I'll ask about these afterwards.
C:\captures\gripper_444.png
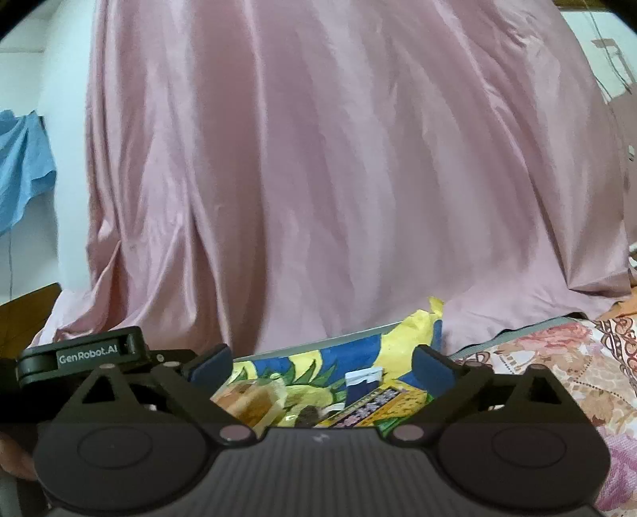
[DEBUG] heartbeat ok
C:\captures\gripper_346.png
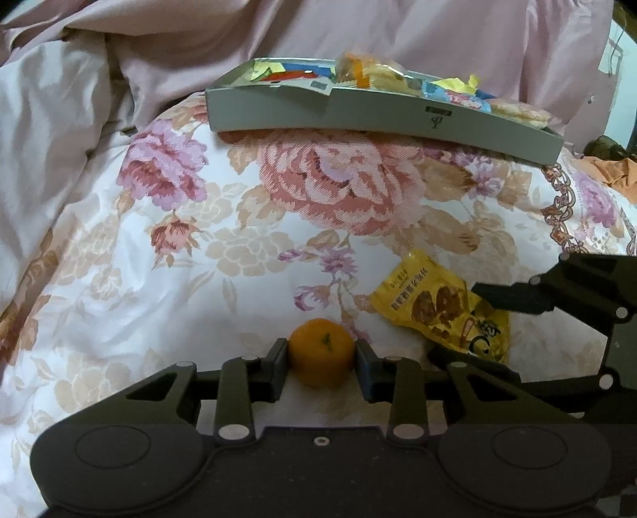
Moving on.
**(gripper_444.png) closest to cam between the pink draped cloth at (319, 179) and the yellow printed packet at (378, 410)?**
the yellow printed packet

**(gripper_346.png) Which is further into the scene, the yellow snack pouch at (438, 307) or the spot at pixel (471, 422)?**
the yellow snack pouch at (438, 307)

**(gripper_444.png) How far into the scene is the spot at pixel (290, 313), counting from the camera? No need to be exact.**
approximately 0.53 meters

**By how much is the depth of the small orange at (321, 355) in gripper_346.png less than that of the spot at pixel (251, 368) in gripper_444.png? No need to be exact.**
0.33 meters

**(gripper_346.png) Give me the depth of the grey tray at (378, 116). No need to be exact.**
approximately 0.20 meters

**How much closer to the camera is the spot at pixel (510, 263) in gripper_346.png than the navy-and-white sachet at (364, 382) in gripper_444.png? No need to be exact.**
0.07 meters

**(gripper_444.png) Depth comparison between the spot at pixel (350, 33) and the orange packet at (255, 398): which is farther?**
the spot at pixel (350, 33)

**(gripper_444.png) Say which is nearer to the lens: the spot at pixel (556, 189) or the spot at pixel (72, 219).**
the spot at pixel (556, 189)

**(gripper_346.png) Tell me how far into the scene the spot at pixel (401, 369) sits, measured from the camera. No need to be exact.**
approximately 0.09 meters

